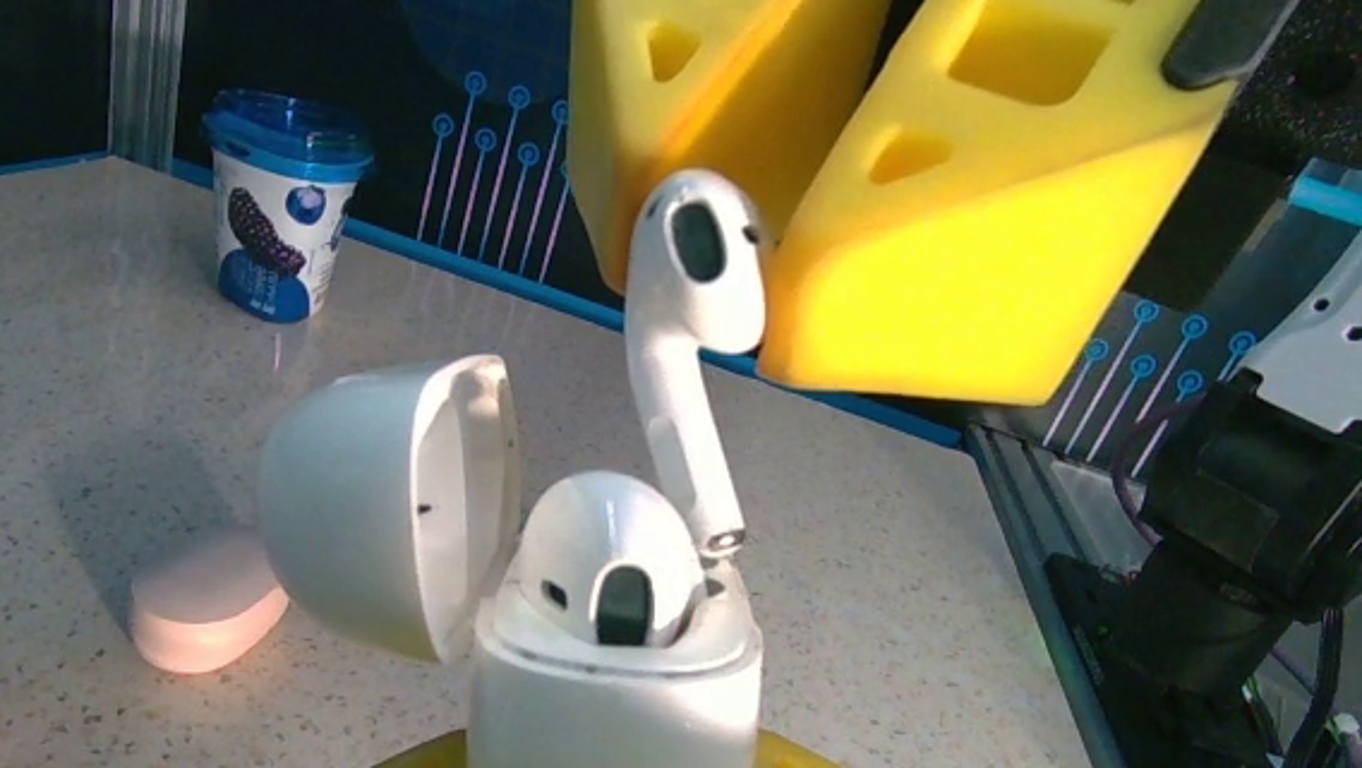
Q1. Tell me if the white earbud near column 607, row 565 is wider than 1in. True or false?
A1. false

